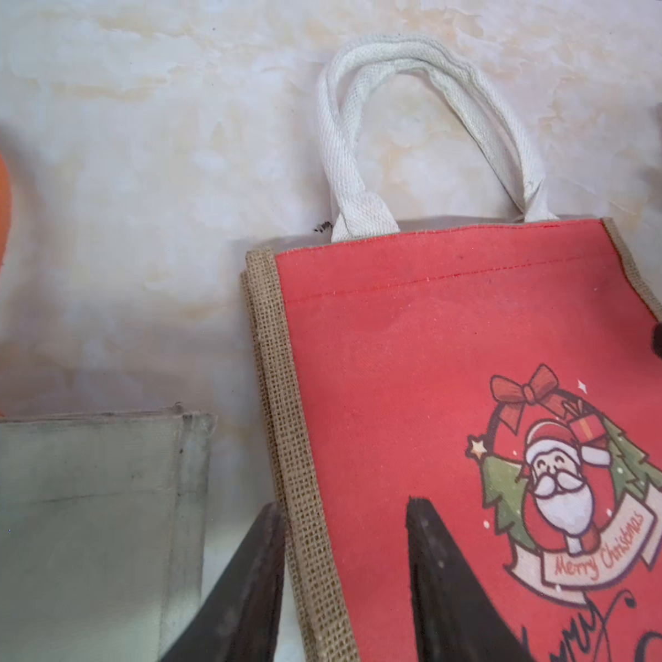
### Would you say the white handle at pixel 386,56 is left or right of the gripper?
right

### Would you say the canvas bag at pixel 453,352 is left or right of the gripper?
right

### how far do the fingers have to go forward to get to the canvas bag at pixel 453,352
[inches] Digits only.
3.7

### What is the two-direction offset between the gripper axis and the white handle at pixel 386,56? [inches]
1.3 to the right and 4.8 up

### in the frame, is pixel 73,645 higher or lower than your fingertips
lower

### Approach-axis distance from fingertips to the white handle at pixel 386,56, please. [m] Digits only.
0.245

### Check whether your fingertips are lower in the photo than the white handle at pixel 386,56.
yes

